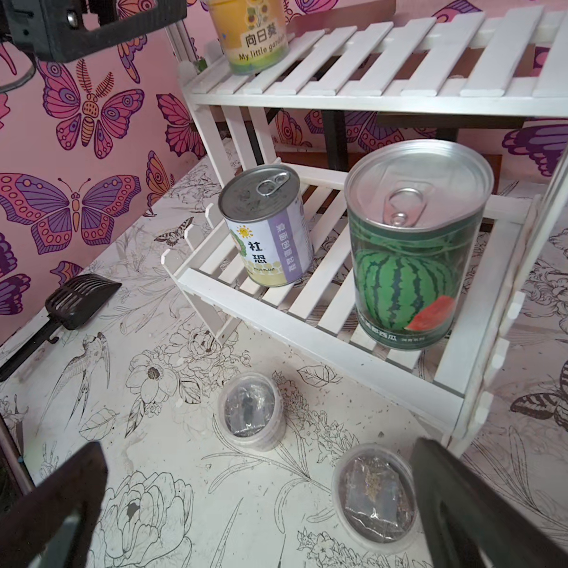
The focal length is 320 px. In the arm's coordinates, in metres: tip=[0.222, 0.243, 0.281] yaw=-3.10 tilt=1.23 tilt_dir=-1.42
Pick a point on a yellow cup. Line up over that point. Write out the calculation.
Yellow cup: at (250, 24)
Where the gripper would land: (345, 552)
Offset right in the image: about 0.004 m
Offset up in the image: about 0.268 m
Image right, in the arm's axes = (cos(yaw), sin(yaw)) = (cos(-3.10), sin(-3.10)) = (-0.999, -0.042)
Image up, in the arm's axes = (-sin(yaw), cos(yaw)) = (0.042, -0.999)
Move = offset right * image right + offset up * image up = 0.004 * (-0.999, -0.042) + 0.268 * (0.042, -0.999) = (0.007, -0.268) m
New position = tip + move = (0.222, 0.243) + (0.007, -0.268) = (0.229, -0.025) m
Distance to move = sqrt(0.007^2 + (-0.268)^2) = 0.268 m
Lined up already (within 0.02 m)? 0.268 >= 0.02, so no
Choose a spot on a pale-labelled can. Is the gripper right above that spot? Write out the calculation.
Pale-labelled can: at (260, 202)
Where the gripper would land: (345, 552)
Offset right in the image: about -0.018 m
Offset up in the image: about 0.205 m
Image right, in the arm's axes = (cos(yaw), sin(yaw)) = (cos(-3.10), sin(-3.10)) = (-0.999, -0.042)
Image up, in the arm's axes = (-sin(yaw), cos(yaw)) = (0.042, -0.999)
Move = offset right * image right + offset up * image up = -0.018 * (-0.999, -0.042) + 0.205 * (0.042, -0.999) = (0.027, -0.204) m
New position = tip + move = (0.222, 0.243) + (0.027, -0.204) = (0.249, 0.039) m
Distance to move = sqrt(0.027^2 + (-0.204)^2) = 0.206 m
Lined up (within 0.02 m)? 0.206 >= 0.02, so no
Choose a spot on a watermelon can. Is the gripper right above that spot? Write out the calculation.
Watermelon can: at (417, 190)
Where the gripper would land: (345, 552)
Offset right in the image: about 0.083 m
Offset up in the image: about 0.127 m
Image right, in the arm's axes = (cos(yaw), sin(yaw)) = (cos(-3.10), sin(-3.10)) = (-0.999, -0.042)
Image up, in the arm's axes = (-sin(yaw), cos(yaw)) = (0.042, -0.999)
Move = offset right * image right + offset up * image up = 0.083 * (-0.999, -0.042) + 0.127 * (0.042, -0.999) = (-0.078, -0.130) m
New position = tip + move = (0.222, 0.243) + (-0.078, -0.130) = (0.144, 0.113) m
Distance to move = sqrt((-0.078)^2 + (-0.130)^2) = 0.152 m
Lined up (within 0.02 m)? 0.152 >= 0.02, so no
